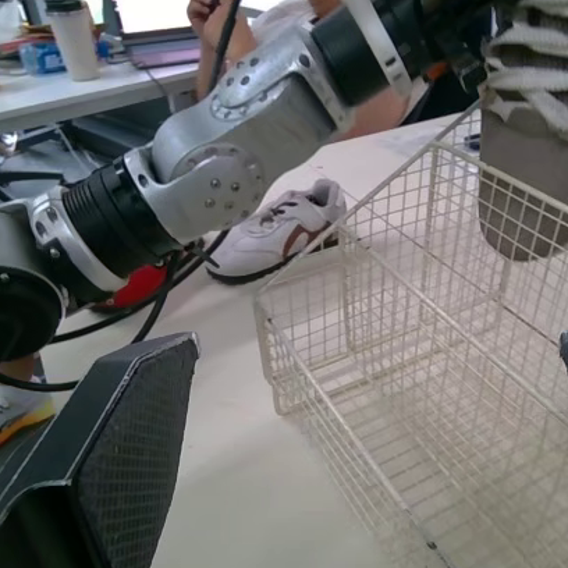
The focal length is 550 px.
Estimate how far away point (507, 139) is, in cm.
27.7
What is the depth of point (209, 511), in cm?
36.4
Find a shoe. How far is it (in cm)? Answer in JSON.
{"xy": [284, 226], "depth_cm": 54.3}
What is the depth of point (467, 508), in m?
0.360
